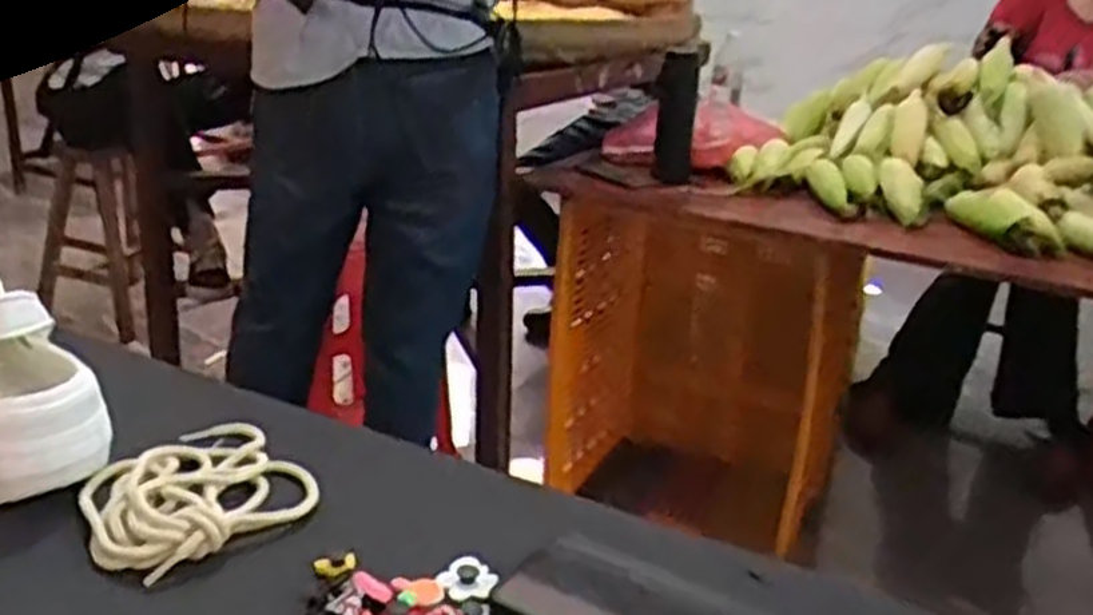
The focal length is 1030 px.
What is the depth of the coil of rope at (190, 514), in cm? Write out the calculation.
Edge pixels: (92, 562), (304, 467)
Physical size ≈ 13.6 cm
Size in the image = √((304 − 92)² + (562 − 467)²) = 232 px
Distance from the camera = focal length × physical size / size in the image = 1030 × 13.6 / 232 = 60.4 cm
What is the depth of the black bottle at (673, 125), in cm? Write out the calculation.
Edge pixels: (679, 51), (671, 184)
Physical size ≈ 24.3 cm
Size in the image = √((679 − 671)² + (184 − 51)²) = 133 px
Distance from the camera = focal length × physical size / size in the image = 1030 × 24.3 / 133 = 188.2 cm
